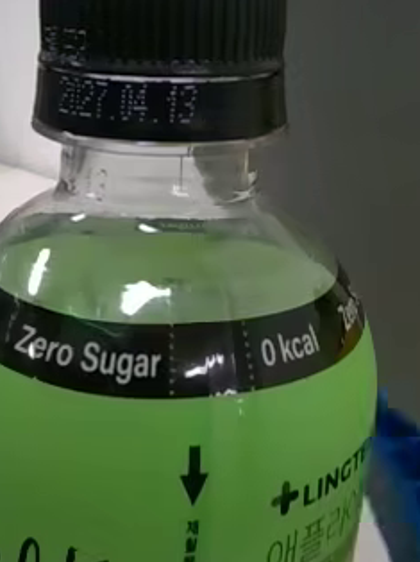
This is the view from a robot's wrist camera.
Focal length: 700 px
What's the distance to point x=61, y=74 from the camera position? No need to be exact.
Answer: About 9 cm.
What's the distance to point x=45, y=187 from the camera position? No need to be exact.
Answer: About 68 cm.
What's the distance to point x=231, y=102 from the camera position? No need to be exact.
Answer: About 9 cm.
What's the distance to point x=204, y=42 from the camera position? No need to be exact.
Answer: About 8 cm.
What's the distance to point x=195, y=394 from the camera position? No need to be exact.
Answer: About 8 cm.
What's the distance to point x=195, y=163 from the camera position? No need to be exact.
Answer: About 9 cm.
